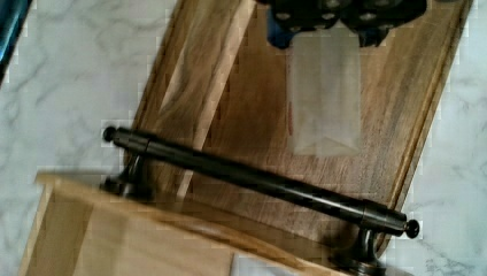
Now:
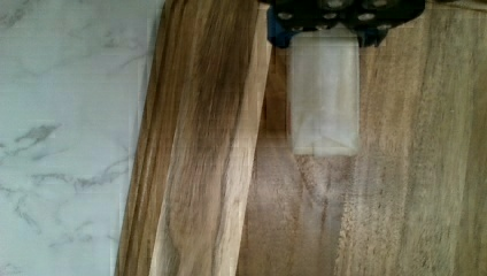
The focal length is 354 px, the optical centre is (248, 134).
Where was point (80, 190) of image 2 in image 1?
[135, 33]
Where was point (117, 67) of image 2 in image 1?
out of view
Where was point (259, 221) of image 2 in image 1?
[242, 63]
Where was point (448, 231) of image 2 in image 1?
[369, 88]
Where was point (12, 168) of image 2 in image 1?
[96, 14]
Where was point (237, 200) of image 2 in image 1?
[230, 48]
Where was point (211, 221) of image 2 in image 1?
[212, 59]
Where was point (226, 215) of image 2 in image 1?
[222, 57]
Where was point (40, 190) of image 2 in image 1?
[111, 30]
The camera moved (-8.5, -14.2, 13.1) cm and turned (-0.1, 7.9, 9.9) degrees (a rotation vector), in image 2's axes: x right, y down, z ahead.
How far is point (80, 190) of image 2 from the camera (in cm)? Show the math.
Same point in image 1: (135, 33)
Lens distortion: small
Corrected for the turn = (135, 33) rotated by (0.1, -7.9, -9.9) degrees = (61, 53)
Disparity in y = 53 - 190 = -137 px
Pixels from centre = 53 - 134 = -81 px
Depth = (focal length * move down - pixels from centre * move ahead) / disparity = (354 * (-14.2) - (-81) * 13.1) / (-137) = (-5026.8 - (-1061.1)) / (-137) = -3965.7 / (-137) = 28.9 cm
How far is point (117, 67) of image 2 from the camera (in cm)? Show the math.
Same point in image 1: out of view, so can't triangulate
Depth by eye ≈ 29.7 cm
